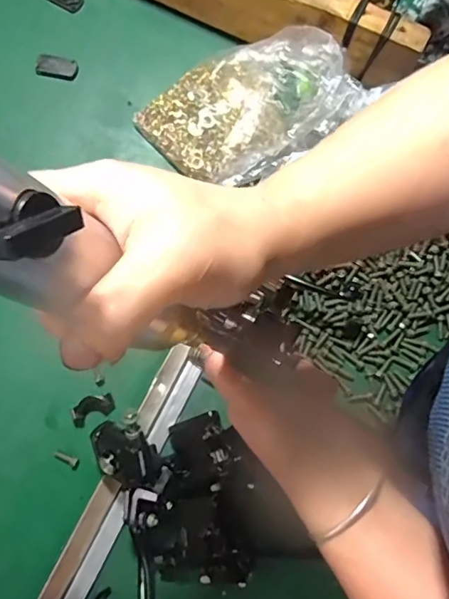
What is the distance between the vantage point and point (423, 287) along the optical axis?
0.560 meters

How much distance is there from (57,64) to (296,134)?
0.977 ft

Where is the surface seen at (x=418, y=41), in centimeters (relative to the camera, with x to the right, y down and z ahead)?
(19.4, -25.9, 52.4)

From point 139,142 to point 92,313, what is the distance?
1.546 ft

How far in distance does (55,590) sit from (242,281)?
41.9 centimetres

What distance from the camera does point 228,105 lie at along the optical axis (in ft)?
1.843

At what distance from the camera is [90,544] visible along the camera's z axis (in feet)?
1.613

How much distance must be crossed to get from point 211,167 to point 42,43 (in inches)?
10.44

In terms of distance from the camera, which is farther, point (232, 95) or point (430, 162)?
point (232, 95)

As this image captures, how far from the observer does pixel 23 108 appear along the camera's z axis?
59.2 centimetres

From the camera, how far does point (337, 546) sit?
31.2 cm

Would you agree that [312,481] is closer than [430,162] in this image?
No

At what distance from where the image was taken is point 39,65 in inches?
23.40

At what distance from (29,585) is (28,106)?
513mm

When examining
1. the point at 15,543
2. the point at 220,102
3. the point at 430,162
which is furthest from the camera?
the point at 220,102

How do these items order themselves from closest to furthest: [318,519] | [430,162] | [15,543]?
[430,162] < [318,519] < [15,543]

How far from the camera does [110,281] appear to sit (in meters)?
0.169

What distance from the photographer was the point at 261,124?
1.833ft

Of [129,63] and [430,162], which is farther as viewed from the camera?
[129,63]

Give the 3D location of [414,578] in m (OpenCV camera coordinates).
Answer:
(0.106, 0.157, 0.296)

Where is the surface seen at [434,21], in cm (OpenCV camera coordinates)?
(21.9, -29.1, 54.7)

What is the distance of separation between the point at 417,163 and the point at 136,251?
0.136 m

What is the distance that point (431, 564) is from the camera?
29.7 centimetres
